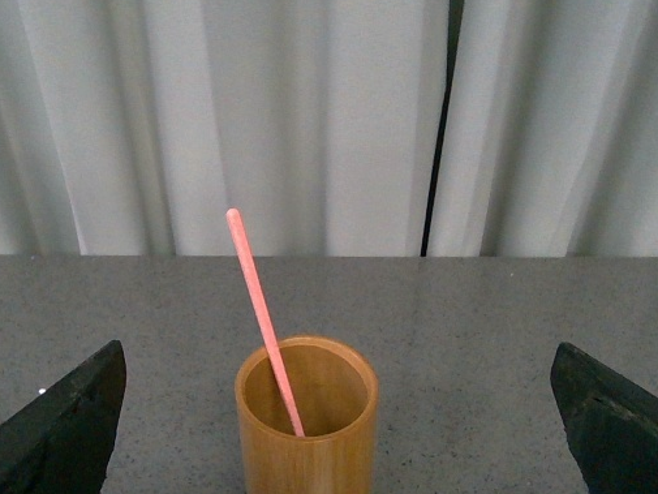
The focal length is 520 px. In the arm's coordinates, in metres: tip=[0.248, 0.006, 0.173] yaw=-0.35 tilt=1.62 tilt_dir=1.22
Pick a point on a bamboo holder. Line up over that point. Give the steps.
Bamboo holder: pixel (306, 475)
Going straight down, the gripper lands: below the picture
Offset right in the picture ≈ -0.002 m
Offset up in the picture ≈ 0.109 m
Picture right, in the arm's axes = (cos(yaw), sin(yaw)) = (cos(-0.35), sin(-0.35)) = (0.939, -0.343)
Picture up, in the arm's axes = (-sin(yaw), cos(yaw)) = (0.343, 0.939)
Move = offset right × picture right + offset up × picture up = -0.002 × (0.939, -0.343) + 0.109 × (0.343, 0.939) = (0.036, 0.103) m
Target = tip + move = (0.248, 0.006) + (0.036, 0.103) = (0.284, 0.109) m
Distance to move = √(0.036² + 0.103²) = 0.109 m
Lined up to begin with (within 0.02 m)? 0.109 ≥ 0.02, so no
